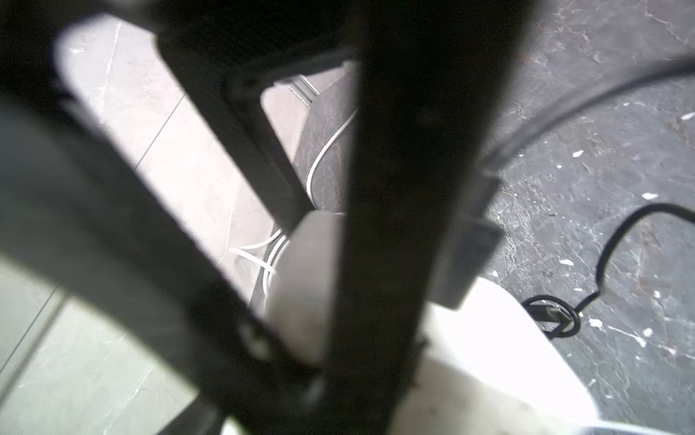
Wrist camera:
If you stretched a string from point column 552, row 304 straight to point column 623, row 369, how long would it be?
around 4.0 centimetres
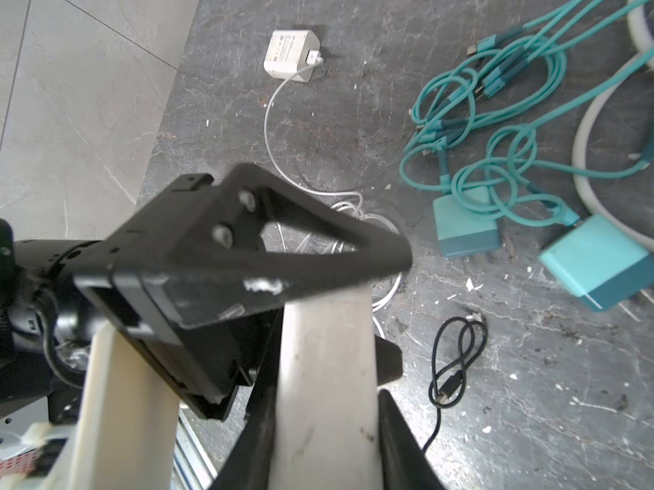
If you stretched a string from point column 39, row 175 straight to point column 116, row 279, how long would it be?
around 64.3 centimetres
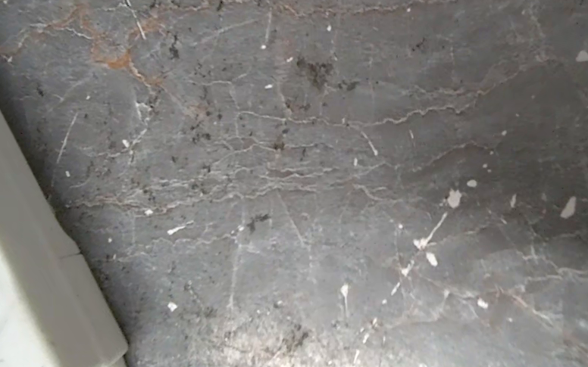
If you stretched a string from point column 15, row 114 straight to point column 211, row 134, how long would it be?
around 8.4 centimetres
